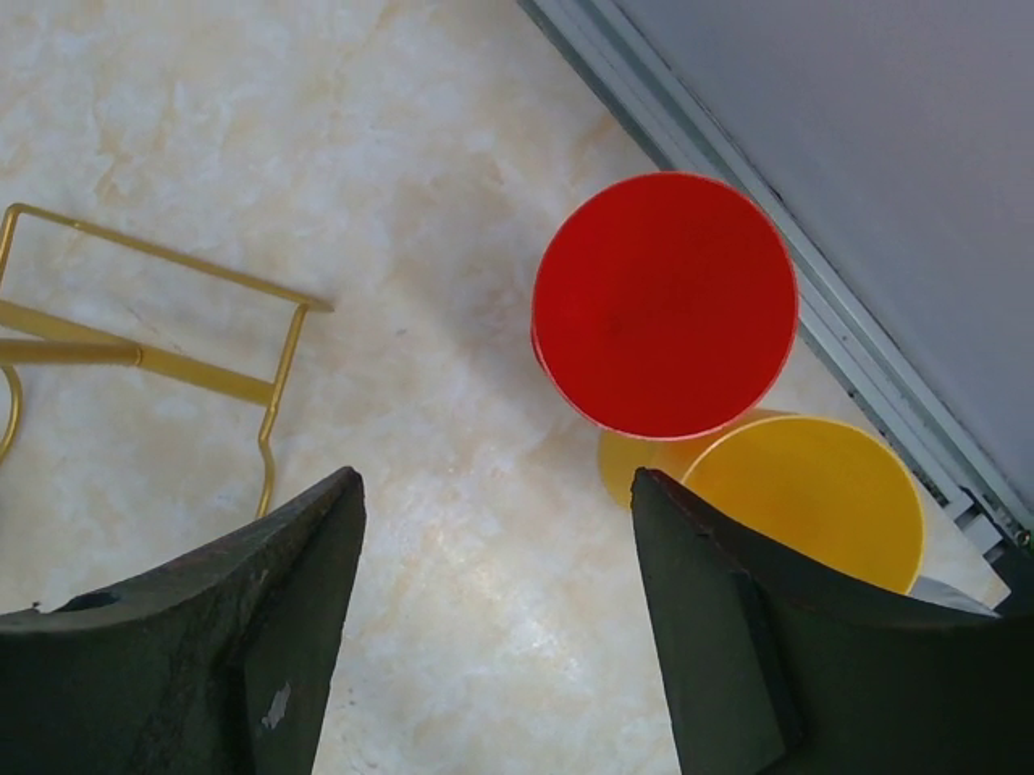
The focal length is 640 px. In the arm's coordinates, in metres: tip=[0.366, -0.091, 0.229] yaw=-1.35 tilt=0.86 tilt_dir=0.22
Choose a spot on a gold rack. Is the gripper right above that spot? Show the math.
Gold rack: pixel (67, 346)
Where the gripper would land: (506, 423)
Gap right in the picture ≈ -0.181 m
Gap up in the picture ≈ 0.037 m
Picture right, in the arm's axes = (cos(yaw), sin(yaw)) = (cos(-1.35), sin(-1.35)) = (0.219, -0.976)
Picture up, in the arm's axes = (-sin(yaw), cos(yaw)) = (0.976, 0.219)
Move = gap right × picture right + gap up × picture up = -0.181 × (0.219, -0.976) + 0.037 × (0.976, 0.219) = (-0.004, 0.185) m
Target = tip + move = (0.366, -0.091) + (-0.004, 0.185) = (0.362, 0.094) m
Distance to move = √((-0.004)² + 0.185²) = 0.185 m
Lined up (within 0.02 m)? 0.185 ≥ 0.02, so no
